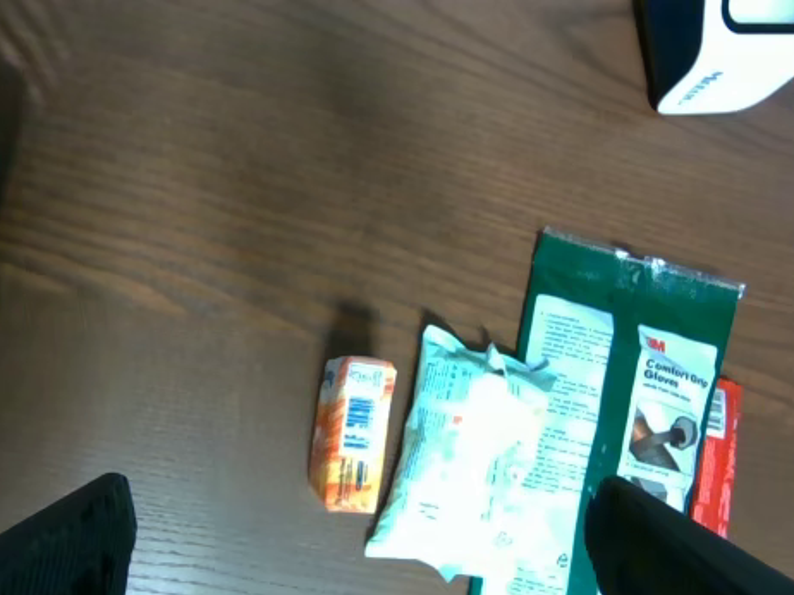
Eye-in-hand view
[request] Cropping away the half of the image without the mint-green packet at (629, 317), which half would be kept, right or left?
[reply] right
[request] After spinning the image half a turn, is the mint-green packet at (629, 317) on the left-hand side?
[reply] yes
